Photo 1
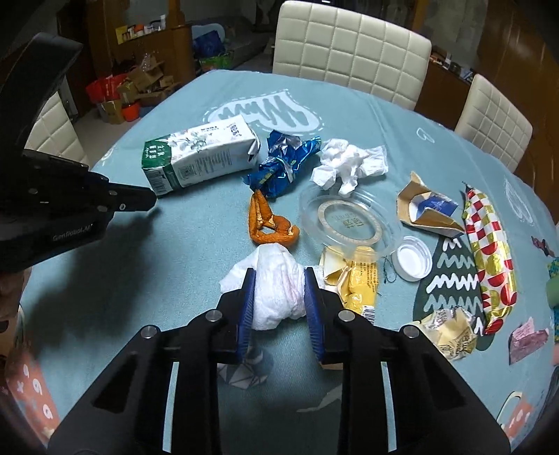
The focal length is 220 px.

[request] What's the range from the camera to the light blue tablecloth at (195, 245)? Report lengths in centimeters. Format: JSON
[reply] {"answer_cm": 15.8}
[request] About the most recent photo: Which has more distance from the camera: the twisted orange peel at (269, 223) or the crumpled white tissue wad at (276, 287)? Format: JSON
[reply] {"answer": "twisted orange peel"}
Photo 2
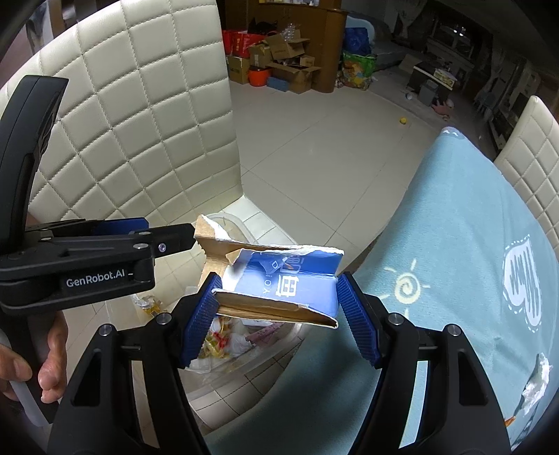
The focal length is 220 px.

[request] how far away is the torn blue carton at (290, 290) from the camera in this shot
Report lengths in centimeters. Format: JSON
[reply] {"answer_cm": 11.9}
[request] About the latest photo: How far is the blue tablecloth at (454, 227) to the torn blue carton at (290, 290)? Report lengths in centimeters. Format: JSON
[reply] {"answer_cm": 17.3}
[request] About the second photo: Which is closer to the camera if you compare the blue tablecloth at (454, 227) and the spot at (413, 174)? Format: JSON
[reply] {"answer": "blue tablecloth at (454, 227)"}
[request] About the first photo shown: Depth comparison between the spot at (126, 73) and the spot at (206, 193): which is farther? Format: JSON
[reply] {"answer": "spot at (126, 73)"}
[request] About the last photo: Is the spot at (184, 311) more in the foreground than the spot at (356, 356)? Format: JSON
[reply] {"answer": true}
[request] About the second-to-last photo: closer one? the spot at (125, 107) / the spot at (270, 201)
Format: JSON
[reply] {"answer": "spot at (270, 201)"}
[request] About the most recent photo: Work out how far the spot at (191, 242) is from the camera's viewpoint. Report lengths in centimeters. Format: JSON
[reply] {"answer_cm": 13.9}
